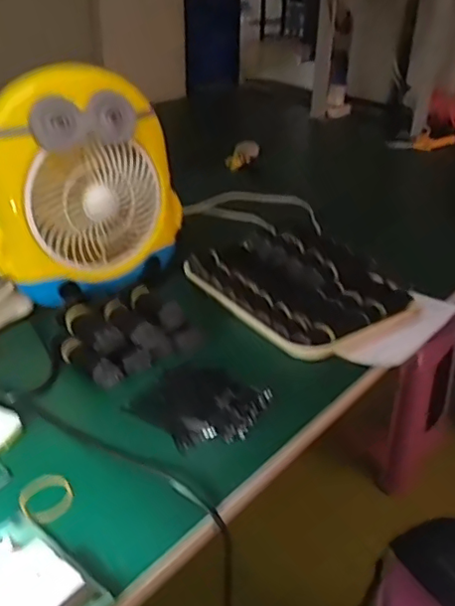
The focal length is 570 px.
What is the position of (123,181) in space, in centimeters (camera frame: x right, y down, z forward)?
(-13.6, -15.9, 77.0)

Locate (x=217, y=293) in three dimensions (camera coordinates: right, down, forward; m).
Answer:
(-0.014, -0.013, 0.796)

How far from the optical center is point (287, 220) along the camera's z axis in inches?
38.62

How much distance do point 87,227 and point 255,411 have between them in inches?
13.39

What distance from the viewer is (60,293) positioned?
30.07 inches

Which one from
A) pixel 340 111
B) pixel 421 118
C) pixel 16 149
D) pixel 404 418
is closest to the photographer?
pixel 16 149

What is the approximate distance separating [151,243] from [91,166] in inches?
5.64

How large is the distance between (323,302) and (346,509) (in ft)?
2.83

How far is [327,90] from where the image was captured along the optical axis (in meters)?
1.72

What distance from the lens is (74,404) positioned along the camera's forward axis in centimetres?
62.4

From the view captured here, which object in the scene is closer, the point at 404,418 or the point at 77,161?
the point at 77,161

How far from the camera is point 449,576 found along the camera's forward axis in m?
0.70

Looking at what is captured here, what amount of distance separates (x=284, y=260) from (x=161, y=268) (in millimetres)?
183

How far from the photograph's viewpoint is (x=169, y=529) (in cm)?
48.4

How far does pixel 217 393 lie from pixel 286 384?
13.0 cm

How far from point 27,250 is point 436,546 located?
2.116ft

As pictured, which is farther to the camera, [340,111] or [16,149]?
[340,111]

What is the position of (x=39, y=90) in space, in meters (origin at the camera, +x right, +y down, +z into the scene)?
(-0.219, -0.246, 0.692)

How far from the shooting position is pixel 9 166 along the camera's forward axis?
0.70 m

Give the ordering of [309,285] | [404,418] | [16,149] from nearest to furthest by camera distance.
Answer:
[16,149] < [309,285] < [404,418]

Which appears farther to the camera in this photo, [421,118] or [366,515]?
[421,118]

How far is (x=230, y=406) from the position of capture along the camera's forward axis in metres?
0.59

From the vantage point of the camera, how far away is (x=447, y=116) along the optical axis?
160.4cm
